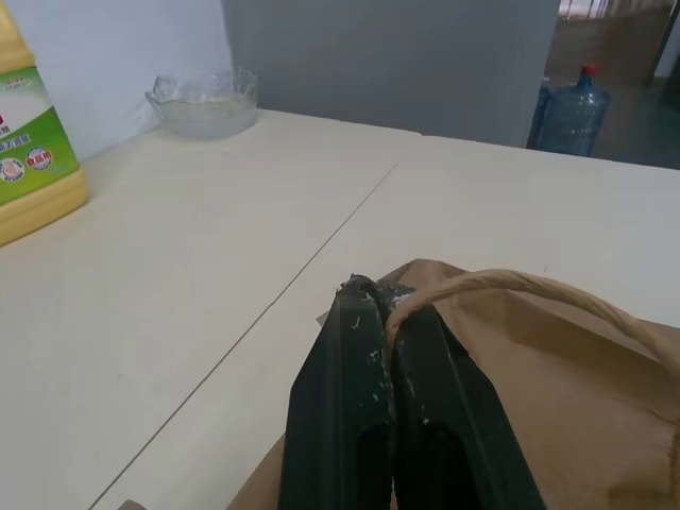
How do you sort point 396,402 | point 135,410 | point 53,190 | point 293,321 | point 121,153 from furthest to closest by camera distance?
1. point 121,153
2. point 53,190
3. point 293,321
4. point 135,410
5. point 396,402

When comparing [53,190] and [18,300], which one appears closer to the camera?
[18,300]

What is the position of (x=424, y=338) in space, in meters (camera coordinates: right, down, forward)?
(0.014, 0.013, 0.069)

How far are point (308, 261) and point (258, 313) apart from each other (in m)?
0.07

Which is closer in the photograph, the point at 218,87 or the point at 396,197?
the point at 396,197

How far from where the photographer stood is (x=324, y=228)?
406mm

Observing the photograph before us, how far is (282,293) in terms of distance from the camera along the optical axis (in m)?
0.34

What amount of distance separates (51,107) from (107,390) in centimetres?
29.7

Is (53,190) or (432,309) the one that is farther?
(53,190)

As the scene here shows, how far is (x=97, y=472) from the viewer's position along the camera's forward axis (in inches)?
8.85

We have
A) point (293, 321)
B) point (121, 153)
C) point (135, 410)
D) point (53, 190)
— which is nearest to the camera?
point (135, 410)

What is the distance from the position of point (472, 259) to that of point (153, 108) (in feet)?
1.61

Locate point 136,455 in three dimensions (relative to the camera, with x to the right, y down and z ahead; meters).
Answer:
(-0.114, 0.111, 0.233)

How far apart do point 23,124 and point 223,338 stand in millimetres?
290

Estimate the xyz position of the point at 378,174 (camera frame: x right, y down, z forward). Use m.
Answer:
(0.045, -0.097, 0.491)

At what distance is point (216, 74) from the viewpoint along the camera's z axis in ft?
2.31

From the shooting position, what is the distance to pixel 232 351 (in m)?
0.29

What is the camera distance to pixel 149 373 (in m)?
0.28

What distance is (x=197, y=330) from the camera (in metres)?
0.30

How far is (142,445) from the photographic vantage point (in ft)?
0.78

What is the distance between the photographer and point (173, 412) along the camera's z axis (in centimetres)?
25.3

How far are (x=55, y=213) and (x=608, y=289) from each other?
1.703 ft

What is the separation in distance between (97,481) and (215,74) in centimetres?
65.0
